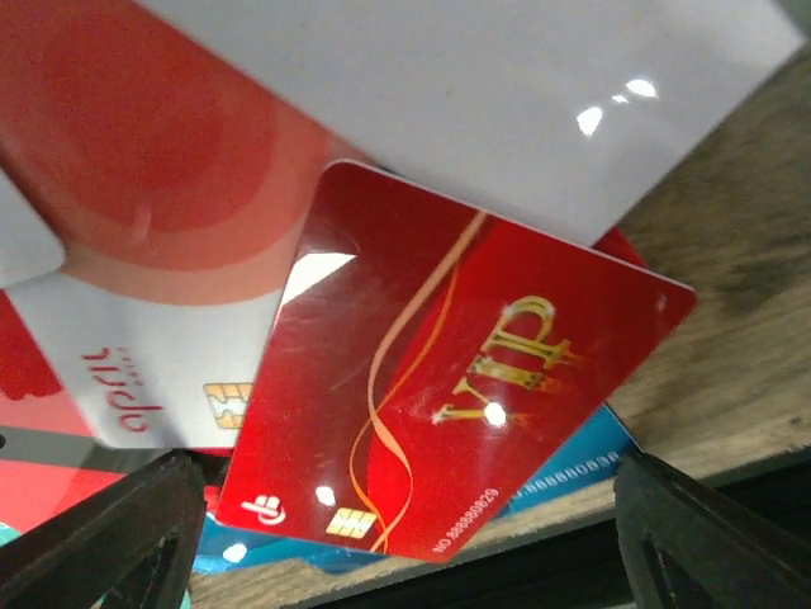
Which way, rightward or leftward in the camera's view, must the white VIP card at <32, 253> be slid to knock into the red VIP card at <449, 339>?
Rightward.
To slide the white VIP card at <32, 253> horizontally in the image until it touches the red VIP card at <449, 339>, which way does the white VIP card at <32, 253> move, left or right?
Right.
